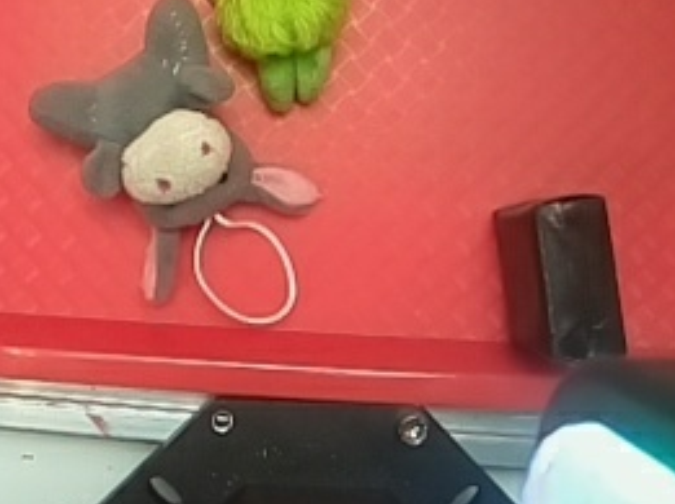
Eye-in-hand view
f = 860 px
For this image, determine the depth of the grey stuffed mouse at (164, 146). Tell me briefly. The estimated depth of the grey stuffed mouse at (164, 146) from the camera is 0.246 meters.
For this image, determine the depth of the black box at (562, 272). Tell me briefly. The estimated depth of the black box at (562, 272) from the camera is 0.252 meters.
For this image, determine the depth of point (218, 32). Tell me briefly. The estimated depth of point (218, 32) from the camera is 0.281 meters.
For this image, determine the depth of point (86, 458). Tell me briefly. The estimated depth of point (86, 458) from the camera is 0.281 meters.
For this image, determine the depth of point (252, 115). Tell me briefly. The estimated depth of point (252, 115) from the camera is 0.283 meters.
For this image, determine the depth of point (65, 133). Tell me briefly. The estimated depth of point (65, 133) from the camera is 0.261 meters.
